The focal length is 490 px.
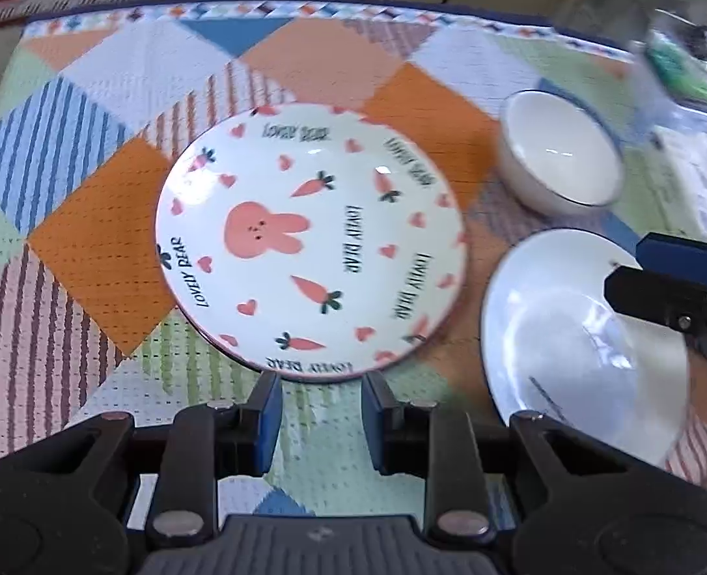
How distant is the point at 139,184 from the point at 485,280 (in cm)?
26.8

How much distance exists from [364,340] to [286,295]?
56mm

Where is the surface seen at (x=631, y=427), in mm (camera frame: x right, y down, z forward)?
(224, 113, 332)

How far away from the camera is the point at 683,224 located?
404mm

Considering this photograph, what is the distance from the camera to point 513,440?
9.3 cm

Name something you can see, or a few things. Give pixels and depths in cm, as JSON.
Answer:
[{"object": "plain white plate", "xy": [582, 346], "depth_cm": 35.3}, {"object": "rabbit-and-carrot plate", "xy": [312, 242], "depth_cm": 32.2}]

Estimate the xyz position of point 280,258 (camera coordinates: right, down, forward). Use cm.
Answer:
(-4.7, -1.9, 31.2)

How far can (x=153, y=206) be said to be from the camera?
1.066 feet

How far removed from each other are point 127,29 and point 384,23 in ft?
0.876

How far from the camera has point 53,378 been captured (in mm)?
263

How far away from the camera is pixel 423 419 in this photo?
0.107 meters

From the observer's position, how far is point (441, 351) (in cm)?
32.8

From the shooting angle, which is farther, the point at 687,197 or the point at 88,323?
the point at 687,197

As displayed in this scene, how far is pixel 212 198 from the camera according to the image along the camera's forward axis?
0.312 metres

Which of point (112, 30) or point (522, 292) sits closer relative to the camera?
point (522, 292)

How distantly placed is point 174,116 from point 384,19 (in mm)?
256

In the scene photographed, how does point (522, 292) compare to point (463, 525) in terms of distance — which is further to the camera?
point (522, 292)

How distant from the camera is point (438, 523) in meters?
0.063
